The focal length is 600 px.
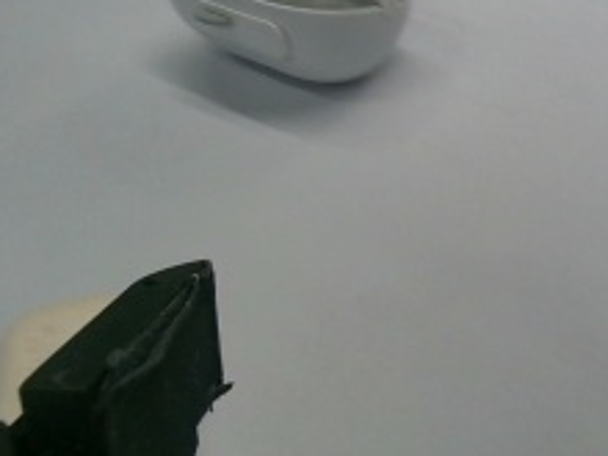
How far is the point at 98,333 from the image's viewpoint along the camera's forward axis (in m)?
0.079

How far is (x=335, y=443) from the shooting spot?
182 mm

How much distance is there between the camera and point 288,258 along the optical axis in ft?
0.784

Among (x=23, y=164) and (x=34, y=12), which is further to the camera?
(x=34, y=12)

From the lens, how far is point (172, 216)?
0.876 ft

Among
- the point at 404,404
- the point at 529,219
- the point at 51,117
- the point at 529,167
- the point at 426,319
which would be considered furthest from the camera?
the point at 51,117

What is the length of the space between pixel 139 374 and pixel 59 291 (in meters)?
0.188

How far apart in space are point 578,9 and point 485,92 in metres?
0.108

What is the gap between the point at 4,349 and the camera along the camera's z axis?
0.190 metres

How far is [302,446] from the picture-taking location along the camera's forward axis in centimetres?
18.3

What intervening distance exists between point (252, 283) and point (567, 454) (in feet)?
0.415

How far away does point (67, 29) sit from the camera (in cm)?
40.5

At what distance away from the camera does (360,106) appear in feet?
0.996

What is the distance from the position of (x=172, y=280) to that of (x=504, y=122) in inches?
8.94

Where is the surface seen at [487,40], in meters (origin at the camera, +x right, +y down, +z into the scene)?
(0.105, -0.107, 0.334)

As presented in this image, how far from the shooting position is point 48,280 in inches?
9.88

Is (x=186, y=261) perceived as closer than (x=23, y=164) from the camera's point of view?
Yes

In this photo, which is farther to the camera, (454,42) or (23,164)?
(454,42)

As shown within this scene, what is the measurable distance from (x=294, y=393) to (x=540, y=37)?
0.251 metres

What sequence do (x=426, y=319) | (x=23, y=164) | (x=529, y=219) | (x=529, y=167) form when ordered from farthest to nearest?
(x=23, y=164) > (x=529, y=167) > (x=529, y=219) > (x=426, y=319)

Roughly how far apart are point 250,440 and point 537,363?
0.315 ft

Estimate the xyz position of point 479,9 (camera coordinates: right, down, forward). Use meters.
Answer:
(0.107, -0.133, 0.359)

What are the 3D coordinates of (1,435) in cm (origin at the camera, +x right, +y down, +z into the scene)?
(-3.1, 2.2, 6.8)
